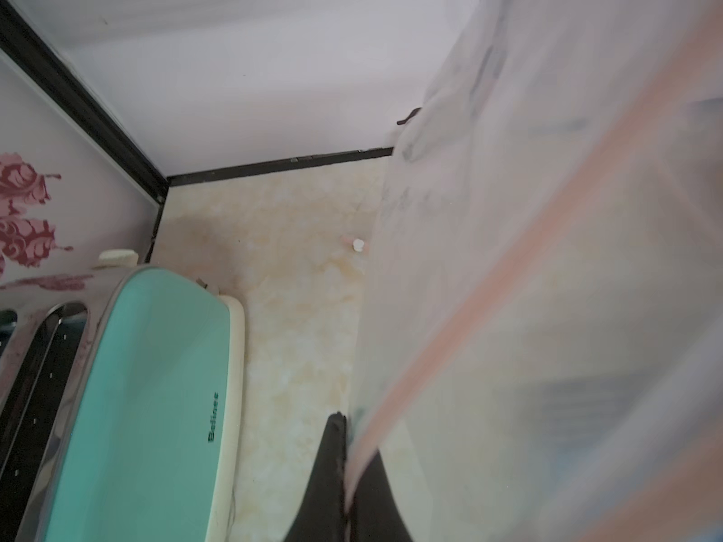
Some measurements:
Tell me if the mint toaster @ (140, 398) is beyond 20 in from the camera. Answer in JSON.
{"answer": false}
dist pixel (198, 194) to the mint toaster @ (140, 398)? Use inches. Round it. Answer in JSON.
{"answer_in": 15}
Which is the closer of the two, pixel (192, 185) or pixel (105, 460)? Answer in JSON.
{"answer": "pixel (105, 460)"}
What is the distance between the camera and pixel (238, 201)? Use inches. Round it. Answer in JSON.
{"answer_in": 20}
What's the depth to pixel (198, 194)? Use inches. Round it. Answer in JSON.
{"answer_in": 20}
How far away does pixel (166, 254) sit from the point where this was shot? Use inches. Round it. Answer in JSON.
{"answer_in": 18}
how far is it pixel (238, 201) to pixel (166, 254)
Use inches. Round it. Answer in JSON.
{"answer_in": 5}
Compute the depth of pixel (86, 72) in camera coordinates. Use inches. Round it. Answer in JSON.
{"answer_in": 15}
